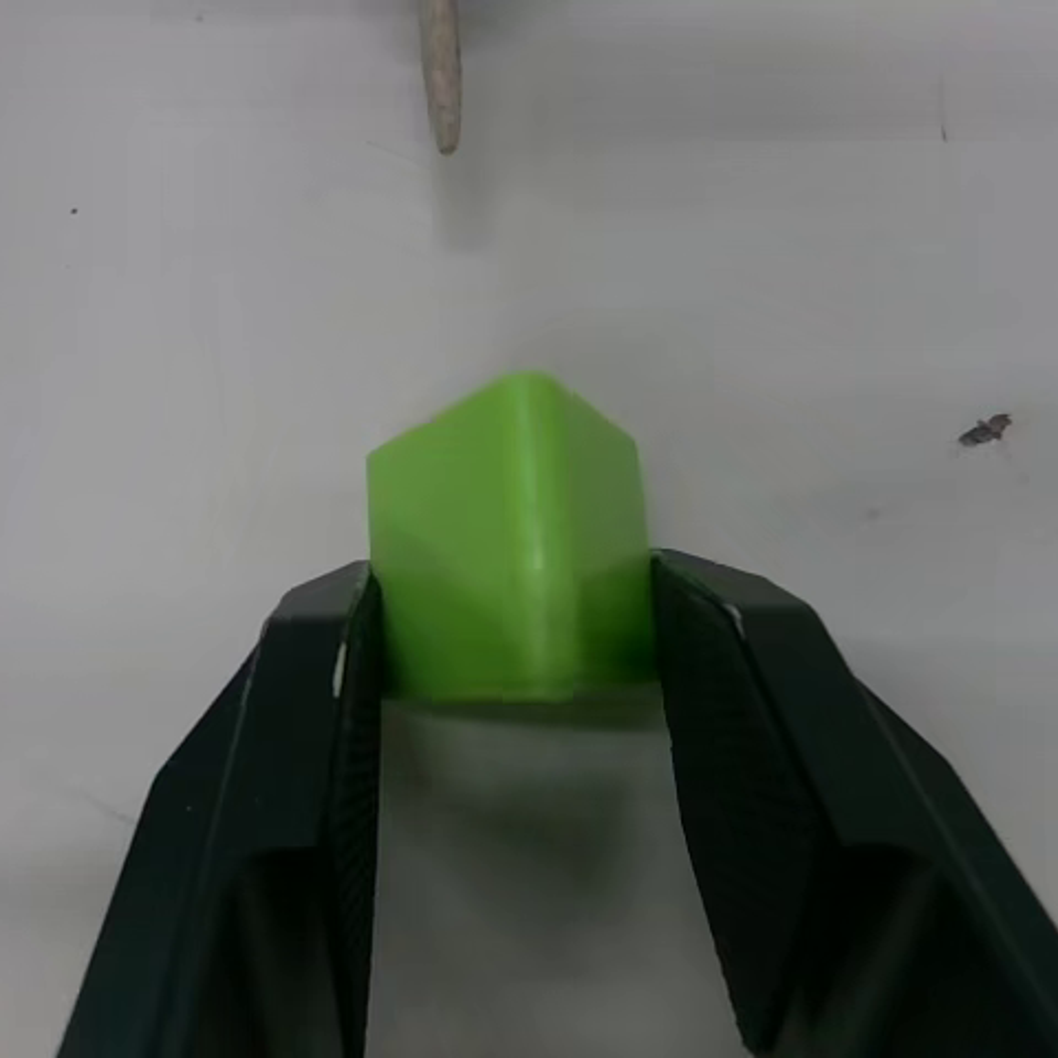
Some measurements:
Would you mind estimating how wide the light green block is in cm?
Approximately 3.0 cm
